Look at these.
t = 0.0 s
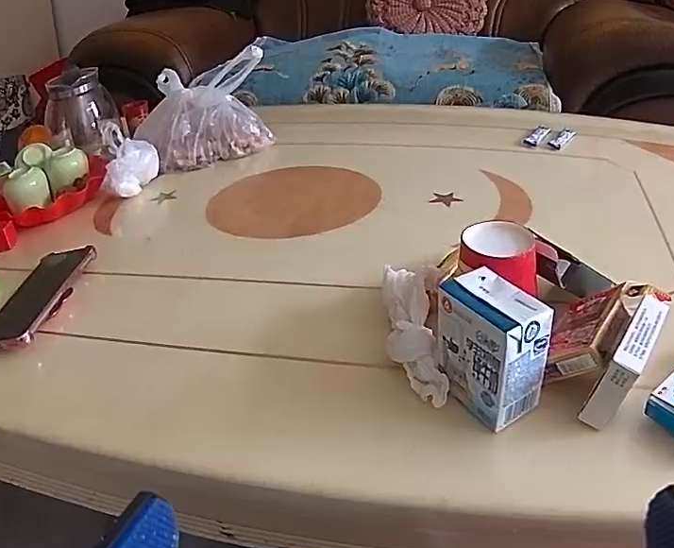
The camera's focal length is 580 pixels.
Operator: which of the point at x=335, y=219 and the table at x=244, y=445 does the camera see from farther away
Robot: the point at x=335, y=219
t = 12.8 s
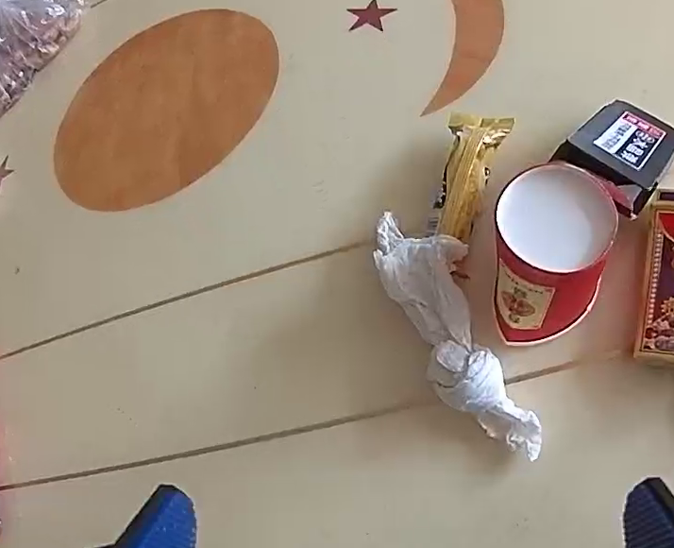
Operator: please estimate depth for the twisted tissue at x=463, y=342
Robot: 288 mm
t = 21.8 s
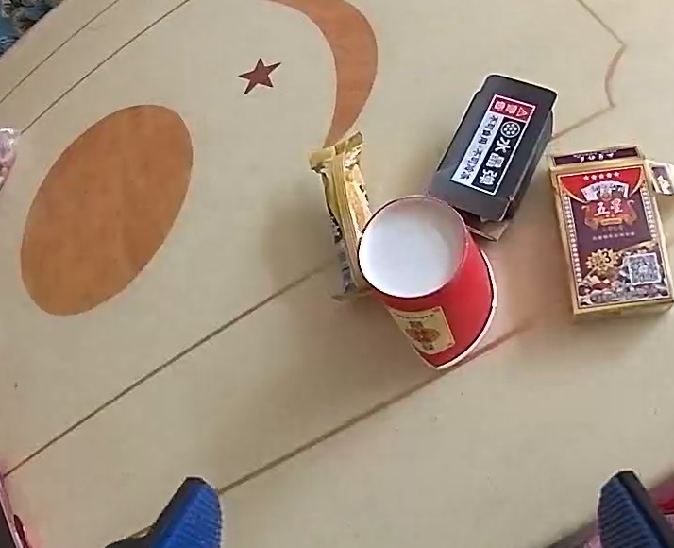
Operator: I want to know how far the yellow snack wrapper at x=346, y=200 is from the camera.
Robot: 351 mm
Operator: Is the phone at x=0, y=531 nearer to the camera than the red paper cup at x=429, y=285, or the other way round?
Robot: the red paper cup
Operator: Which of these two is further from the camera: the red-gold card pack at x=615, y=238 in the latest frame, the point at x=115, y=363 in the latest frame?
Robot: the point at x=115, y=363 in the latest frame
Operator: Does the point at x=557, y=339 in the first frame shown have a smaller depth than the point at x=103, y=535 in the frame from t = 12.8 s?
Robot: no
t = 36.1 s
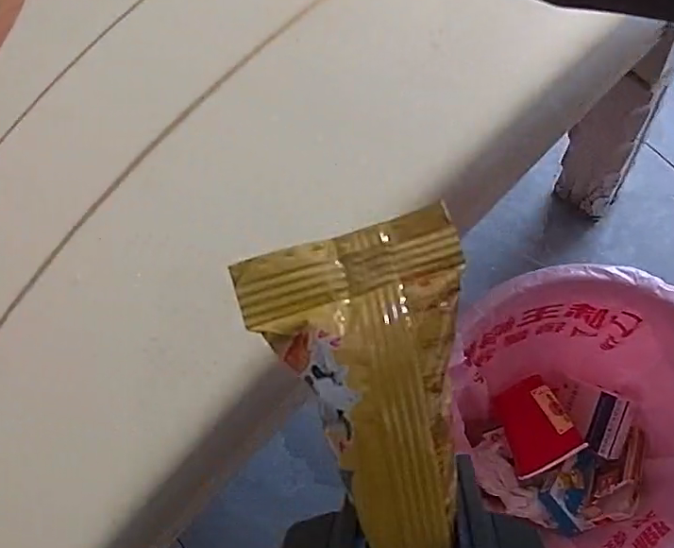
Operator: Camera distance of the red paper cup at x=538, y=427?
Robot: 502 mm
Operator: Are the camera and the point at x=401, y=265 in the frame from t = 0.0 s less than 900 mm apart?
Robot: yes
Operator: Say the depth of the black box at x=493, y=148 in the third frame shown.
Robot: 335 mm
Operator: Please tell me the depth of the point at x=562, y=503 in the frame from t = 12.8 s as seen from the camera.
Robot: 268 mm
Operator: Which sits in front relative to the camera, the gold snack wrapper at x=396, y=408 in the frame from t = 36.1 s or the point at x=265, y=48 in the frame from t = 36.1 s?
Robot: the gold snack wrapper at x=396, y=408 in the frame from t = 36.1 s
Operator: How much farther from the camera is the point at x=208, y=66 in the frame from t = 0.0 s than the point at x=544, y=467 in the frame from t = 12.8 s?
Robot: 1333 mm
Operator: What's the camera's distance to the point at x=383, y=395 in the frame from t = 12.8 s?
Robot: 313 mm
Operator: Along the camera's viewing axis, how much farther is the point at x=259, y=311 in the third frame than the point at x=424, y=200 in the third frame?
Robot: 114 mm
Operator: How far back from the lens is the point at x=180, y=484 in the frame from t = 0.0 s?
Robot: 363 mm
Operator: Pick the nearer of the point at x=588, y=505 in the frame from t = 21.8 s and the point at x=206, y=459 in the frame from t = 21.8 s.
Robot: the point at x=588, y=505 in the frame from t = 21.8 s
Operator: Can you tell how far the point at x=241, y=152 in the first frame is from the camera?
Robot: 819 mm
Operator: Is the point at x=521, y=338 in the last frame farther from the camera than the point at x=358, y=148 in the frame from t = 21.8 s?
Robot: yes
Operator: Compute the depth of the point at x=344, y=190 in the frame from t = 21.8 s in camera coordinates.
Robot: 353 mm
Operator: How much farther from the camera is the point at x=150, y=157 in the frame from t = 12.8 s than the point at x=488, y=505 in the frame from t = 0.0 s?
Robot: 106 mm
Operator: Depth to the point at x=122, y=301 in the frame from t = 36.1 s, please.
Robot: 234 mm
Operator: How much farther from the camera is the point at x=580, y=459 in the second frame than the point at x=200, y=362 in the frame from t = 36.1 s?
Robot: 56 mm
